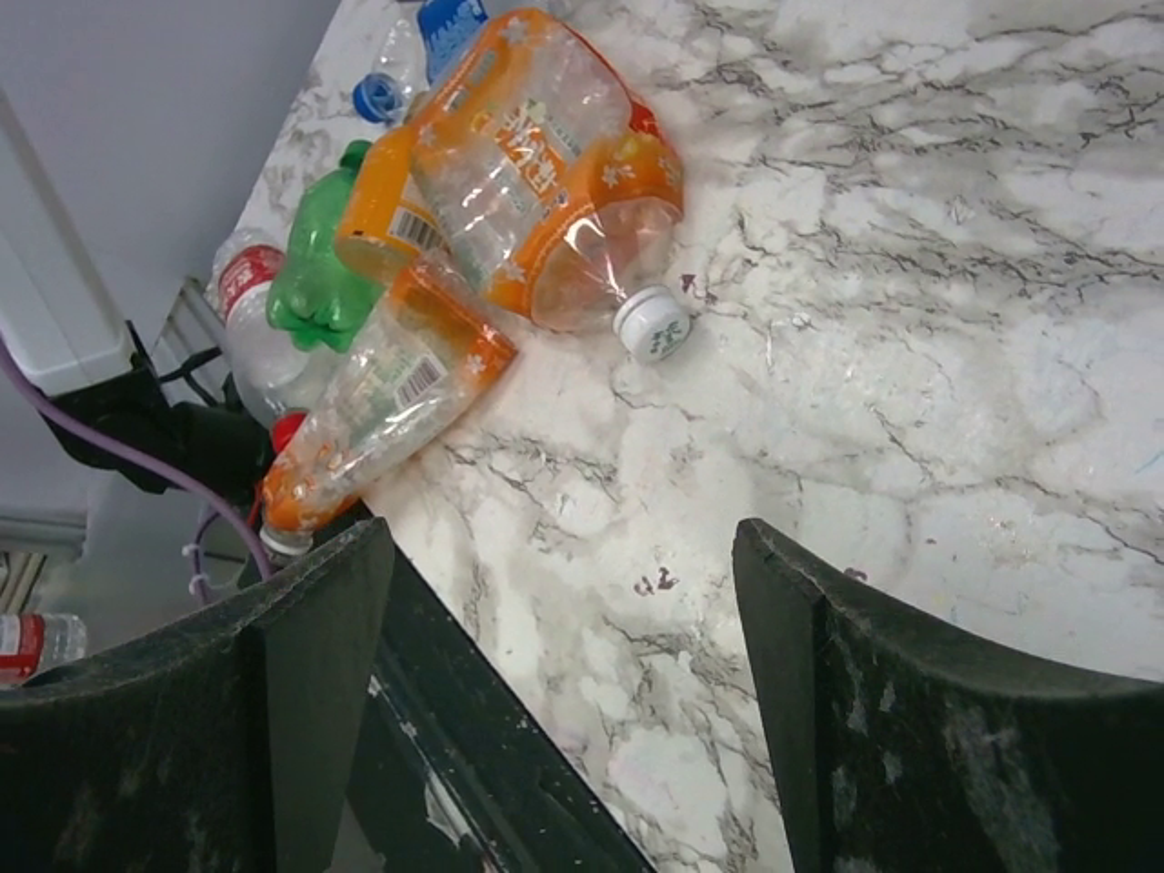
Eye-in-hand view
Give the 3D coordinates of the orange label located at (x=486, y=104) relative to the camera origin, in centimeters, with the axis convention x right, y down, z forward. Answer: (-5.2, -17.5, 36.8)
